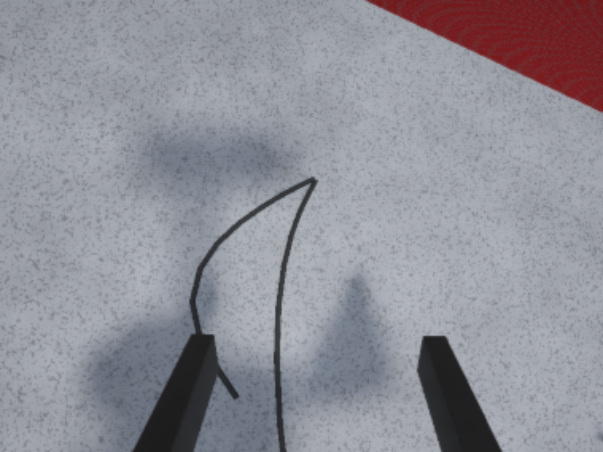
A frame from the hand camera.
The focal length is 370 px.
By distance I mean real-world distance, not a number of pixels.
- Any idea how far pixel 314,215 is from pixel 85,245?
- 12.8 cm
- From where this photo was taken, how far away is pixel 85,245?
- 20.9 cm
- Pixel 88,384 — depth?
- 19.4 cm
